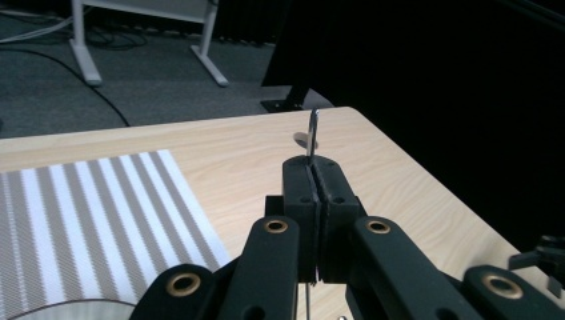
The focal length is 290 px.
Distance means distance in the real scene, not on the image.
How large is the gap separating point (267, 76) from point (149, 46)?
0.886 meters

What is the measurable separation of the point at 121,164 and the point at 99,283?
0.472 ft

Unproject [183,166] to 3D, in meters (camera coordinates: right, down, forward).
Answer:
(-0.130, 0.007, 0.377)

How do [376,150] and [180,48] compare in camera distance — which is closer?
[376,150]

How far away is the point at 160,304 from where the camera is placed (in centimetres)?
4.9

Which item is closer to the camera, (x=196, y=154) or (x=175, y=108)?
(x=196, y=154)

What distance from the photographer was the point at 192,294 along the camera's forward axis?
0.170ft

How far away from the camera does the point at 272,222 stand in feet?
0.235

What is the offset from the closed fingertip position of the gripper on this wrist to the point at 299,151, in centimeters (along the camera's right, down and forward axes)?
(1.9, -2.3, 38.7)

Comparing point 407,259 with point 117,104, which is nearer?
point 407,259

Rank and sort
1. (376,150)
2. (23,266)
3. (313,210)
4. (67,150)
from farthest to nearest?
(376,150), (67,150), (23,266), (313,210)

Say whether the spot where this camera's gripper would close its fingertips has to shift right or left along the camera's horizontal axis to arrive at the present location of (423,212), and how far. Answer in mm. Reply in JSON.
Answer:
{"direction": "right", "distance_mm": 238}

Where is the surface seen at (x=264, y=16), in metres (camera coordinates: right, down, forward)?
(-0.159, -1.260, 2.530)

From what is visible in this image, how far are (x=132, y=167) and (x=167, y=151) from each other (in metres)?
0.051

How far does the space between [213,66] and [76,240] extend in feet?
6.290

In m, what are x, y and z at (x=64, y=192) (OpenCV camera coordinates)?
(-0.222, 0.033, 0.292)

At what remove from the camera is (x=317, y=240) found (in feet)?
0.269

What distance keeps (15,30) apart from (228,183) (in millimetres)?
1932

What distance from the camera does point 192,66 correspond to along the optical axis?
1973 millimetres

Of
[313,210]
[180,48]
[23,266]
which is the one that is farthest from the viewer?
[180,48]

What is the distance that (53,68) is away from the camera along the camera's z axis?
1440 mm

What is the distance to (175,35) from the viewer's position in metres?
2.211

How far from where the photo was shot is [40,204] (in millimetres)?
274

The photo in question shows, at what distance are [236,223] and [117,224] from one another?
0.124 metres

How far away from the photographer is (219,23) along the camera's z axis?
7.704 ft

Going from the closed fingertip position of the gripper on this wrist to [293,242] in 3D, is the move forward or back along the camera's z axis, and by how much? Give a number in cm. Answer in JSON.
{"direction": "back", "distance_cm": 4.9}

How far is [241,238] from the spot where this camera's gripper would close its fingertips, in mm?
239
